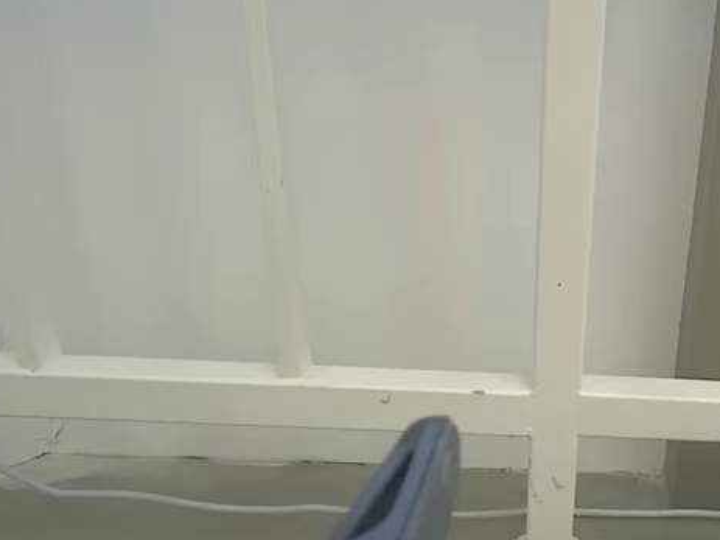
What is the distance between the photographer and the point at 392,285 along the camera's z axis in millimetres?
834

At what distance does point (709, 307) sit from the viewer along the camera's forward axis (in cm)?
70.2

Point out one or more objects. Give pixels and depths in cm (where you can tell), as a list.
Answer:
- white cable (132, 495)
- white railing (566, 210): 52.5 cm

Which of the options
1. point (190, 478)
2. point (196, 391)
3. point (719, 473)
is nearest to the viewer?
point (196, 391)

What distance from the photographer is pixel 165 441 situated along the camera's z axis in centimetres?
94.4

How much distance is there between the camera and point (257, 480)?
0.842 m

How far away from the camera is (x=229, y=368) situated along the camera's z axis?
25.12 inches

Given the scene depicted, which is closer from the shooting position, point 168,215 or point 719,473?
point 719,473

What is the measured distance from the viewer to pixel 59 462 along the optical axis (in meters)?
0.921

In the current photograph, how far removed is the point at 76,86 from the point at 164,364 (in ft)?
1.098

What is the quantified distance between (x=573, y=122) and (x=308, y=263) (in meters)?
0.400

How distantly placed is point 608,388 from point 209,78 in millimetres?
489

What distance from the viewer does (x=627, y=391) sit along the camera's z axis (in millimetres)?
560

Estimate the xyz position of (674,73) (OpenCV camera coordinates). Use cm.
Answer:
(30.2, -19.6, 72.8)

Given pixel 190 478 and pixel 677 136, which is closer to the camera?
pixel 677 136

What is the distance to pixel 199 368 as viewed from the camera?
641 millimetres

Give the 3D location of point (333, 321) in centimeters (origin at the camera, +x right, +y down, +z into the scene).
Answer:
(-2.8, 5.7, 85.9)

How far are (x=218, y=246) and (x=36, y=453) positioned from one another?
0.318 metres
